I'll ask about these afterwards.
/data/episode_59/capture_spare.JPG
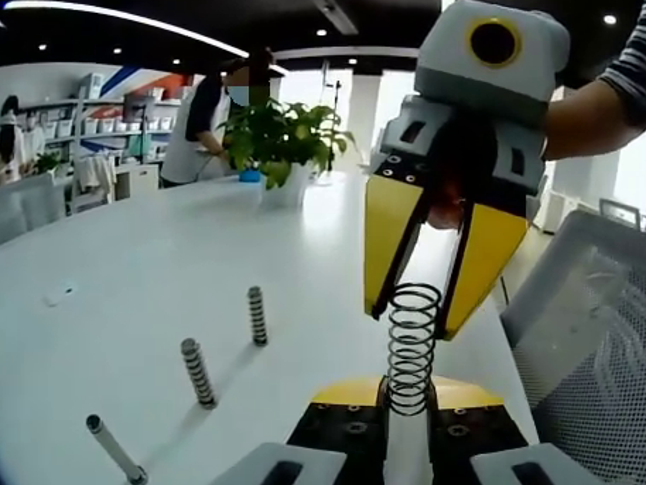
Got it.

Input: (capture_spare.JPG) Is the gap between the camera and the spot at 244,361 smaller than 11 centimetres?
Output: no
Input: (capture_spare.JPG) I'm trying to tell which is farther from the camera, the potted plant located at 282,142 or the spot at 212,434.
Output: the potted plant located at 282,142
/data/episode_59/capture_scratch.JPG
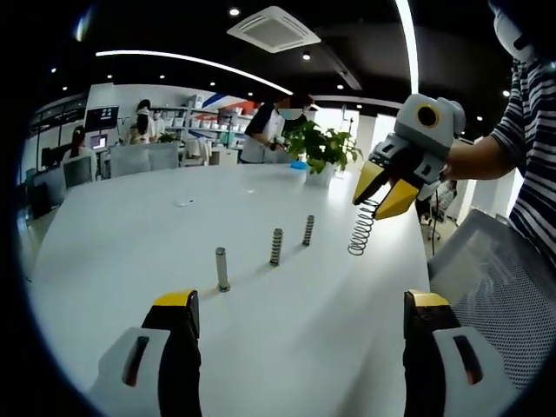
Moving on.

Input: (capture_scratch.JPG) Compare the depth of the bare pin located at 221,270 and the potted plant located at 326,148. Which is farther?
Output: the potted plant
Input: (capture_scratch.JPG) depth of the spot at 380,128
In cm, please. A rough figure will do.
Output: 392 centimetres
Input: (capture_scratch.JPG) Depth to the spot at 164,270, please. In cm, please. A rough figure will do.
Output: 20 centimetres
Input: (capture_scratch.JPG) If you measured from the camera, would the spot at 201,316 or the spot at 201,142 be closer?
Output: the spot at 201,316
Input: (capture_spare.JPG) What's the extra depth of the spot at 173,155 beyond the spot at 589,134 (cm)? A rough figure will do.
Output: 119 centimetres
